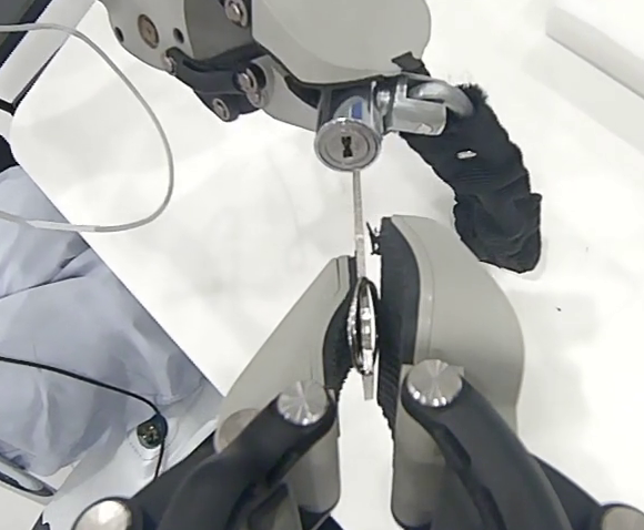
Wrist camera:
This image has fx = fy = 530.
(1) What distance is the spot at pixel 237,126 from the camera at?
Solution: Roughly 48.9 cm.
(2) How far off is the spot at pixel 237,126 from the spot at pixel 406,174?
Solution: roughly 16.7 cm
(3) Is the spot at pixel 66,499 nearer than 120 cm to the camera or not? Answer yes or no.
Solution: yes
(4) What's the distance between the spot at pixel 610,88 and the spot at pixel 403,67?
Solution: The distance is about 30.1 cm.
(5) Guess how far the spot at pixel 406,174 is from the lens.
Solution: Close to 42.4 cm.
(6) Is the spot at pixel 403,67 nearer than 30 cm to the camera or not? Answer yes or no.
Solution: yes
